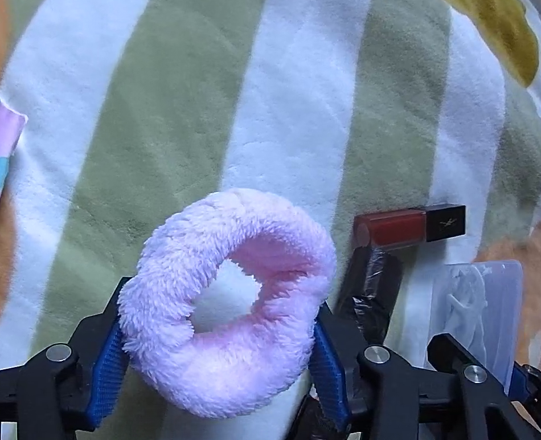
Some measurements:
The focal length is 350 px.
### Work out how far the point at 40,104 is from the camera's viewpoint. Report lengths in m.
0.149

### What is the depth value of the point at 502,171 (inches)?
9.6

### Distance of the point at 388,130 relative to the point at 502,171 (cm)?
12.2

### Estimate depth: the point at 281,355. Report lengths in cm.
9.6

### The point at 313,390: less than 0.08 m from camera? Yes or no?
no

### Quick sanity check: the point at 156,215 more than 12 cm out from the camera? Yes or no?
yes

